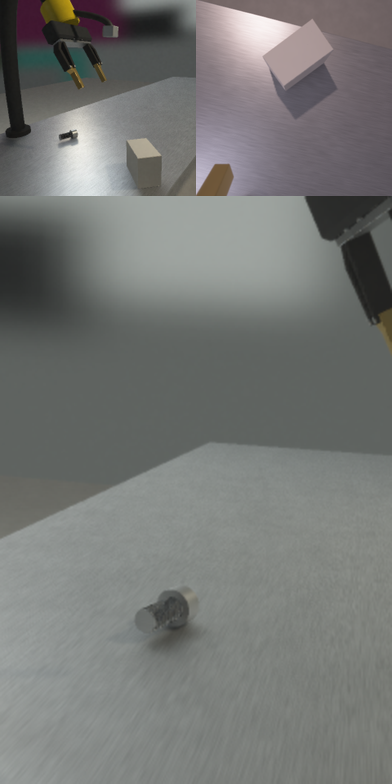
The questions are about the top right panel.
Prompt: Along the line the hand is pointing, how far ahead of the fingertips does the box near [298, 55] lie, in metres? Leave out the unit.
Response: 0.177

